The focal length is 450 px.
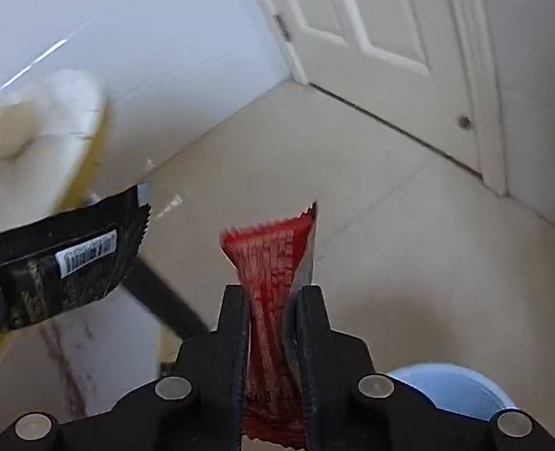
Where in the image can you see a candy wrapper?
(273, 279)

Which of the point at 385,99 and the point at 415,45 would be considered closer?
the point at 415,45

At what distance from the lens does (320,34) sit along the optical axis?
1296mm

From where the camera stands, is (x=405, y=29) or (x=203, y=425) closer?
(x=203, y=425)

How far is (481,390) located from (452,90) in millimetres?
654

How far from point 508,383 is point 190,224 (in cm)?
99.5

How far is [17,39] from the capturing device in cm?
118.1

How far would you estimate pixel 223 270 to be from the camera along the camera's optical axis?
1192 millimetres

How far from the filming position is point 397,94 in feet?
3.752

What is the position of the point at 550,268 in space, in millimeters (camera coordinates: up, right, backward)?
(-99, 566, -820)

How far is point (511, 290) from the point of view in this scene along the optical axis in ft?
2.735

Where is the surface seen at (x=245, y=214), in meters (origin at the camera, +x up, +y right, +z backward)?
(0.032, -0.091, -1.304)

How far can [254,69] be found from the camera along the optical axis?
65.18 inches

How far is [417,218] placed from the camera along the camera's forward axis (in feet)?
3.447

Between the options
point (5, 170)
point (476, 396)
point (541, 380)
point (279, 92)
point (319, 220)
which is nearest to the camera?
point (5, 170)

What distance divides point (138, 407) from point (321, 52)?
1.443 metres

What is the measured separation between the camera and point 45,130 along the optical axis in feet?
1.053

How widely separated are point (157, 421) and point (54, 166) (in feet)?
0.776
